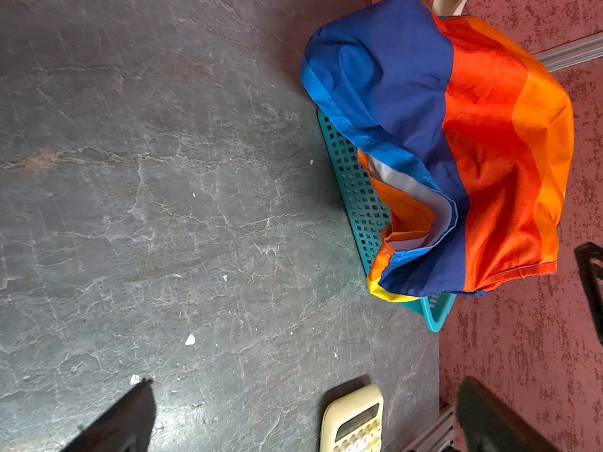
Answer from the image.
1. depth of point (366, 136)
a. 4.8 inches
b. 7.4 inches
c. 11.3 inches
c
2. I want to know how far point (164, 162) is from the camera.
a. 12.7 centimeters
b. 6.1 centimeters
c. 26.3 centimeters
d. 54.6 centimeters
c
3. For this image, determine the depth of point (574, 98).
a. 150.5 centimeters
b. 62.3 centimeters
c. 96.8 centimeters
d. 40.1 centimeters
b
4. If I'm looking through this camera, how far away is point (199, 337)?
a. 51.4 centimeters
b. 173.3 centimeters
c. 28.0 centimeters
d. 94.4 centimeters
c
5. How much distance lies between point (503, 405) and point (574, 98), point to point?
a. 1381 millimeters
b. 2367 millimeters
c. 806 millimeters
c
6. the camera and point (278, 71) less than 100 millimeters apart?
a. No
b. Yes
a
